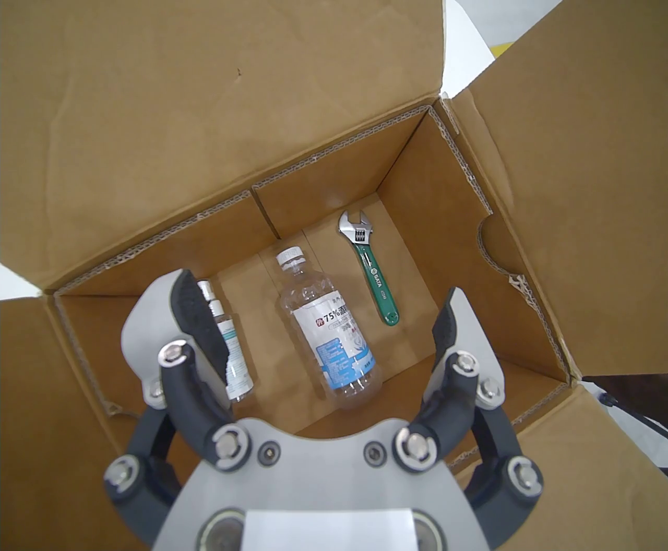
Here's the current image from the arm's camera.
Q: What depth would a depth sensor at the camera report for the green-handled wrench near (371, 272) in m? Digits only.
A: 0.298
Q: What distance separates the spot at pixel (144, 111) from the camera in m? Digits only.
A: 0.116
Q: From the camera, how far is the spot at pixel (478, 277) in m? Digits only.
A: 0.225
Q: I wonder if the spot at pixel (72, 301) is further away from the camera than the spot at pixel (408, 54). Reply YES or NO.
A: YES
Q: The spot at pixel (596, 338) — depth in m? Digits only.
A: 0.151
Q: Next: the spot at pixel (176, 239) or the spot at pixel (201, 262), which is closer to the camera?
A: spot at pixel (176, 239)
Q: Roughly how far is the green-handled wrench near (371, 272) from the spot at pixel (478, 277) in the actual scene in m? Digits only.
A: 0.112
